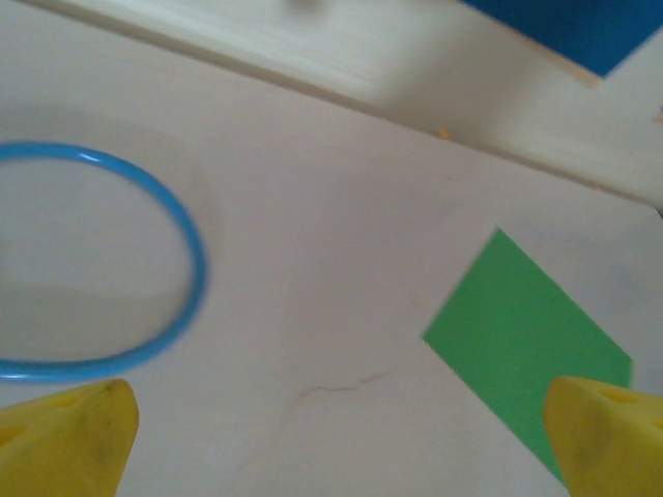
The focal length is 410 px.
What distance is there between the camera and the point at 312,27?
1.237ft

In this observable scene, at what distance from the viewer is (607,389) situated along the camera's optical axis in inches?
3.24

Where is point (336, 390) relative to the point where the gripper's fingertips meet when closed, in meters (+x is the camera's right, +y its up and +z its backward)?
(0.001, -0.054, -0.160)

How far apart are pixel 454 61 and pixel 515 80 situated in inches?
3.32

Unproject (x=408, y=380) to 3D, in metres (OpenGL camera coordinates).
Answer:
(0.053, -0.092, -0.283)

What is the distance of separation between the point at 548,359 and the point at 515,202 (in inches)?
7.80

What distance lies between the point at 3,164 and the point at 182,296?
127mm

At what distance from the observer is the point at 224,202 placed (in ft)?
0.951

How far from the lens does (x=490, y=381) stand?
31.7 centimetres

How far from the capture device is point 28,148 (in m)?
0.238

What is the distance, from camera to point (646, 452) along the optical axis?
0.211 feet

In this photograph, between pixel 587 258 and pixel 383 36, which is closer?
pixel 383 36

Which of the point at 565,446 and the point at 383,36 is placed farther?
the point at 383,36

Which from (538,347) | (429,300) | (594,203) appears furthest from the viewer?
(594,203)

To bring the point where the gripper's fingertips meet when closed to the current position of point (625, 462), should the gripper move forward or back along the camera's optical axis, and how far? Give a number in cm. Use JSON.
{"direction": "back", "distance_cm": 2.4}

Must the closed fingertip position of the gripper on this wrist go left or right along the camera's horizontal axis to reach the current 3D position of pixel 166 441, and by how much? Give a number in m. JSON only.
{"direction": "left", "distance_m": 0.083}

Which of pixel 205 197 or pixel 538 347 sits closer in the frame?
pixel 205 197

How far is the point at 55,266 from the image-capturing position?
0.217m

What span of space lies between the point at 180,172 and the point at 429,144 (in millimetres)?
287

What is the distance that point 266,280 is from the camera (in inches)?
10.74

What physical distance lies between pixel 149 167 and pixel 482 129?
1.346ft

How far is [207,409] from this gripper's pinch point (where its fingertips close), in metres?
0.148

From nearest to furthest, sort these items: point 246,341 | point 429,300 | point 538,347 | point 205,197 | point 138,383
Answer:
point 138,383, point 246,341, point 205,197, point 429,300, point 538,347

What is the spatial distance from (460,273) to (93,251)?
0.944 ft

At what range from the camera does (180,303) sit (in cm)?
23.7

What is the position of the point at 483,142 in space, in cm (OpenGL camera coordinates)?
(20.1, 14.0, -53.9)

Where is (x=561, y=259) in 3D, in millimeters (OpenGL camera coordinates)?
(264, -13, -465)
